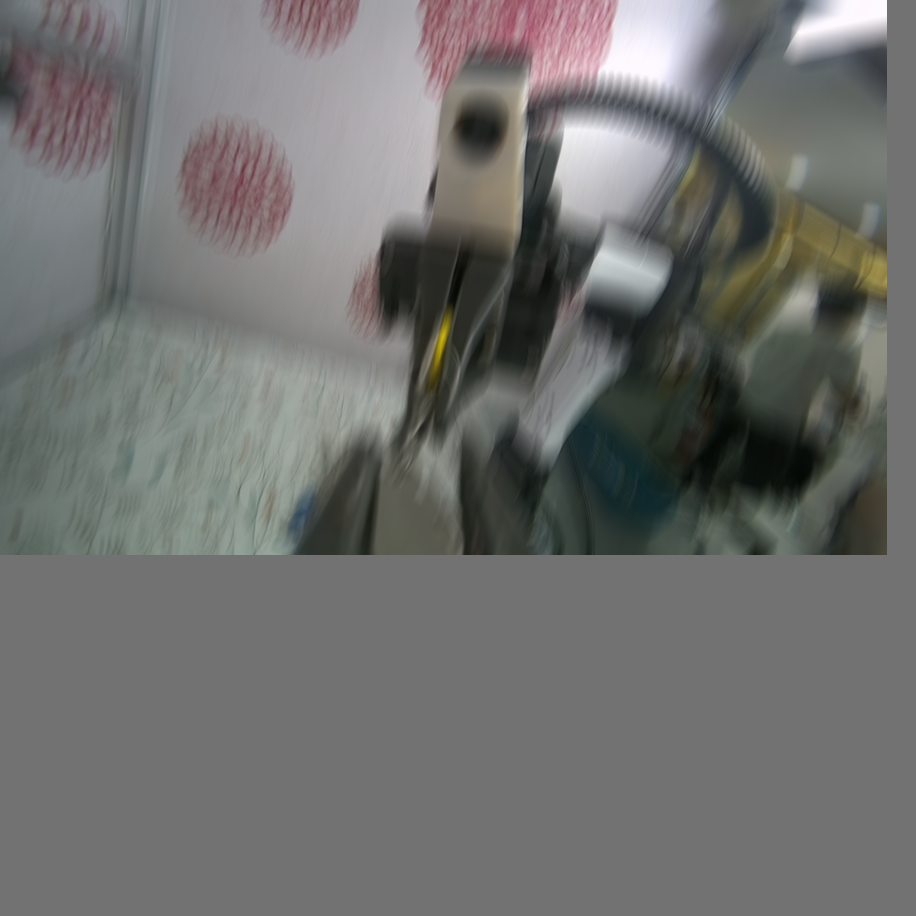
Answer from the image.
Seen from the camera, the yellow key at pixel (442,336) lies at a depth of 5 inches.
